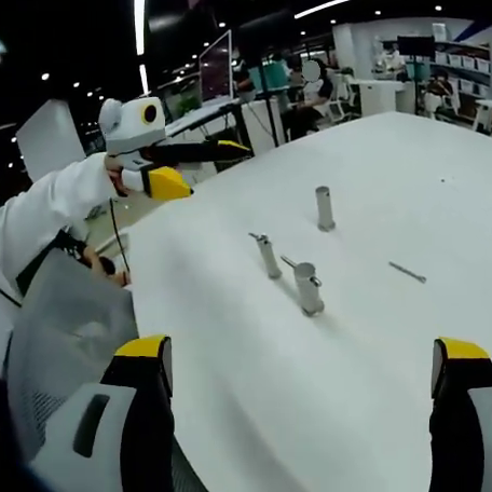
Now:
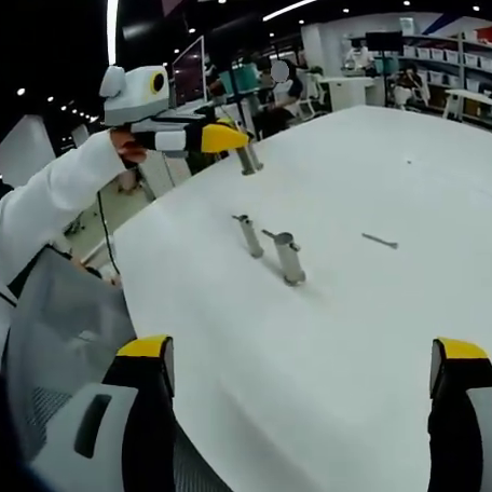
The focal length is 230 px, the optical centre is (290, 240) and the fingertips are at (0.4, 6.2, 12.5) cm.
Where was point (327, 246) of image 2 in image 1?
[351, 274]
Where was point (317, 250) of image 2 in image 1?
[340, 279]
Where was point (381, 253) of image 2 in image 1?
[407, 286]
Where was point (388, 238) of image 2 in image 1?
[417, 272]
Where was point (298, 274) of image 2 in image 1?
[316, 305]
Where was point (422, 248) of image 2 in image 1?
[450, 283]
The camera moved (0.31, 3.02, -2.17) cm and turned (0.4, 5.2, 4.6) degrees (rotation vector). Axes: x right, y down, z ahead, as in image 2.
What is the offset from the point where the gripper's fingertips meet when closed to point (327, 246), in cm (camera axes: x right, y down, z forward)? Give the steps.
In image 1: (351, 274)
Lens distortion: small
Without the rotation = (351, 274) rotated by (-0.4, -5.2, -4.6) degrees = (332, 271)
Shift in y = 271 - 246 = 25 px
Pixels from centre = 271 - 240 = 31 px
Depth = (focal length * move down - pixels from centre * move ahead) / shift = (230 * 3.02 - 31 * (-2.17)) / 25 = (694.6 - (-67.27)) / 25 = 761.87 / 25 = 30.5 cm
Right of the camera = (x - centre x) * depth / focal length = (327 - 290) * 30.5 / 230 = 4.9 cm
Down from the camera = (y - centre y) * depth / focal length = (246 - 240) * 30.5 / 230 = 0.8 cm
Offset = (right, down, depth) - fingertips = (4.9, 0.8, 30.5) - (0.4, 6.2, 12.5) = (4.5, -5.4, 18.0) cm
Would closing now pinch that exact spot? no
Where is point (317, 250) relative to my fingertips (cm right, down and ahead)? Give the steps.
In image 1: (340, 279)
Lens distortion: small
Without the rotation = (340, 279) rotated by (-0.4, -5.2, -4.6) degrees = (322, 277)
Shift in y = 277 - 250 = 27 px
Pixels from centre = 277 - 240 = 37 px
Depth = (focal length * move down - pixels from centre * move ahead) / shift = (230 * 3.02 - 37 * (-2.17)) / 27 = (694.6 - (-80.29)) / 27 = 774.89 / 27 = 28.7 cm
Right of the camera = (x - centre x) * depth / focal length = (317 - 290) * 28.7 / 230 = 3.4 cm
Down from the camera = (y - centre y) * depth / focal length = (250 - 240) * 28.7 / 230 = 1.2 cm
Offset = (right, down, depth) - fingertips = (3.4, 1.2, 28.7) - (0.4, 6.2, 12.5) = (3.0, -5.0, 16.2) cm
Would closing now pinch that exact spot? no
